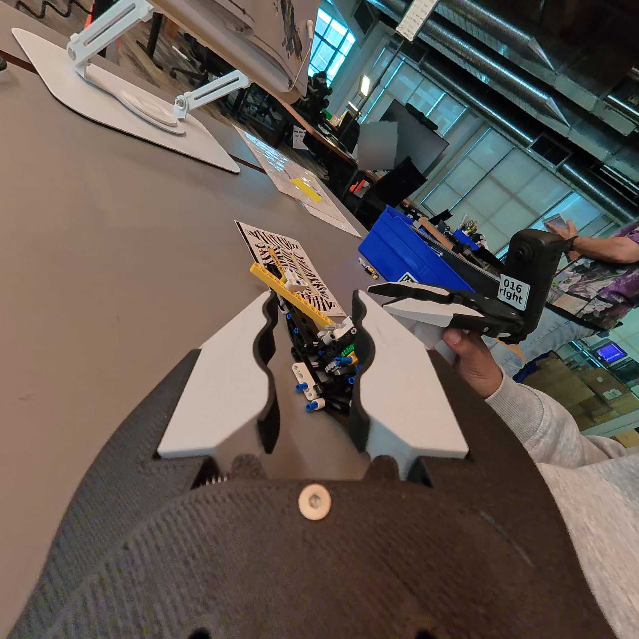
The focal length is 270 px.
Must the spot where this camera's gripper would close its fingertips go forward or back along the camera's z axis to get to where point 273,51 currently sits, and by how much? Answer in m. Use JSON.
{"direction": "forward", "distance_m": 0.153}

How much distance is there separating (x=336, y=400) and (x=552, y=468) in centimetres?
21.1

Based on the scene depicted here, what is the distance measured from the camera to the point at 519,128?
492.2cm

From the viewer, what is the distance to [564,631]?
3.7 centimetres

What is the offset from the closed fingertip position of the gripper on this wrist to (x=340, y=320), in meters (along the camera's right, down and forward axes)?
(0.025, 0.015, 0.168)

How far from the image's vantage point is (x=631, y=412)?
9.518 ft

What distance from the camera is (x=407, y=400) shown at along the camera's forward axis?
7.5cm

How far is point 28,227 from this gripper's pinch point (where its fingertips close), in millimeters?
178

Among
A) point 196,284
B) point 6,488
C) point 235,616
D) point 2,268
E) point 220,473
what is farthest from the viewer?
point 196,284

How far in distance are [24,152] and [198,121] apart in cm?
35.7

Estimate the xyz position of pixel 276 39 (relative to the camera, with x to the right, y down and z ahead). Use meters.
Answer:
(-0.049, -0.318, 0.305)

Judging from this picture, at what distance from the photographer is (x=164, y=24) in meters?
4.40

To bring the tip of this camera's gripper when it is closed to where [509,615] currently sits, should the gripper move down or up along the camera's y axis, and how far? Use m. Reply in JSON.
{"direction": "down", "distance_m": 0.057}

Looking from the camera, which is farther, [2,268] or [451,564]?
[2,268]

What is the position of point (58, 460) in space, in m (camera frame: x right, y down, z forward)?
(-0.102, 0.055, 0.105)

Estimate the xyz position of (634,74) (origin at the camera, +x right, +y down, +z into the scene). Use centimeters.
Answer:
(334.2, -260.7, 284.7)

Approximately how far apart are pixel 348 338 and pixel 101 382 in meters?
0.15

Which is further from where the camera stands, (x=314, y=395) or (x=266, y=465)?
(x=314, y=395)

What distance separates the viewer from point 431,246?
535 millimetres

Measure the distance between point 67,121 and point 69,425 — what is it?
0.970ft

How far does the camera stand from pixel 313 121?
2310mm

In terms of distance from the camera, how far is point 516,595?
0.131 feet

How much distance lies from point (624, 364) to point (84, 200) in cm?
610.3

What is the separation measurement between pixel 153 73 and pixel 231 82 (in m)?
3.76

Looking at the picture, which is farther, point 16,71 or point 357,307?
point 16,71

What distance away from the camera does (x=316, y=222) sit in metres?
0.52

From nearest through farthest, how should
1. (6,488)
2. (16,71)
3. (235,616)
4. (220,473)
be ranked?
1. (235,616)
2. (220,473)
3. (6,488)
4. (16,71)
